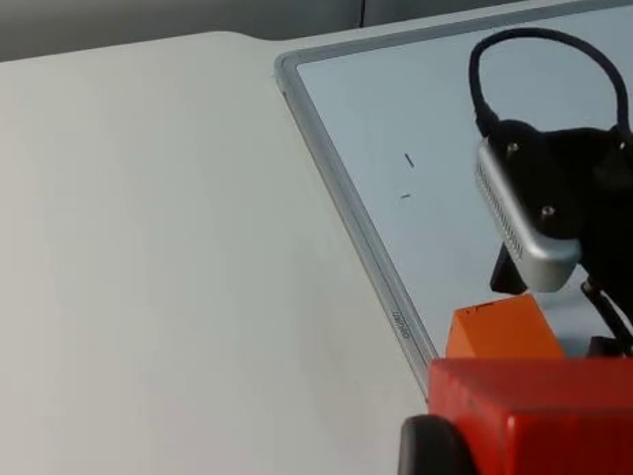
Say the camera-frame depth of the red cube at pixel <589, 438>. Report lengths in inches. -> roughly 3.9 in
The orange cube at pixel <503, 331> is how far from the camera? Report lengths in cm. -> roughly 48.3 cm
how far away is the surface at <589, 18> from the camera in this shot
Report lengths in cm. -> roughly 79.3 cm
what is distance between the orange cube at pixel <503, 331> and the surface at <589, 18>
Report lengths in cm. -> roughly 43.1 cm
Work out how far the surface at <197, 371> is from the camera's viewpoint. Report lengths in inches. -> roughly 20.9 in
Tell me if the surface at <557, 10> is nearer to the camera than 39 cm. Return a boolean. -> false
